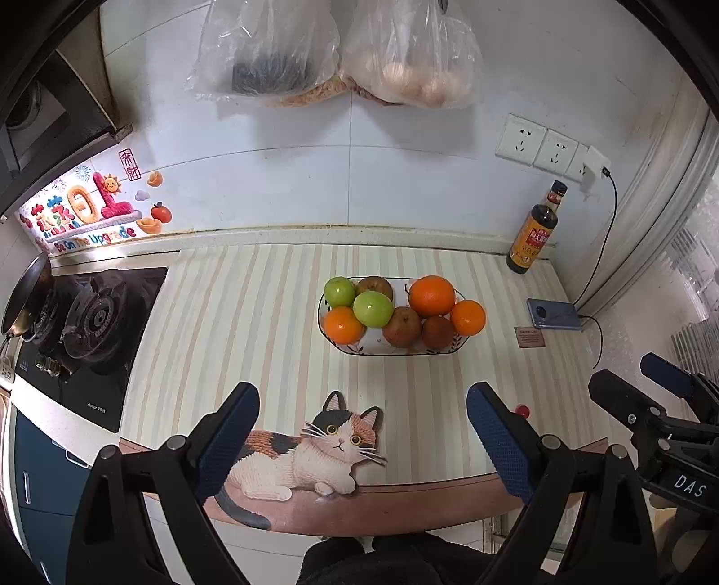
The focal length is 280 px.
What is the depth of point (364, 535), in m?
0.30
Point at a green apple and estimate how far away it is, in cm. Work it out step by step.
Position in the image: (373, 309)
Edges: (353, 302), (392, 315)
Apparent span = √((392 - 353)² + (315 - 302)²) = 41 px
Physical span ≈ 6.1 cm
Depth = focal length · physical span / apparent span = 280 · 6.1 / 41 = 41.7 cm
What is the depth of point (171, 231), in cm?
54.3
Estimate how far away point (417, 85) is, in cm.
24.0
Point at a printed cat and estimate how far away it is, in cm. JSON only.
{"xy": [273, 464], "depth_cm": 34.9}
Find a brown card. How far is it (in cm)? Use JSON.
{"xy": [528, 336], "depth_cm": 49.2}
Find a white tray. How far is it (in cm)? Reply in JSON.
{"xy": [373, 344], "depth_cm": 45.9}
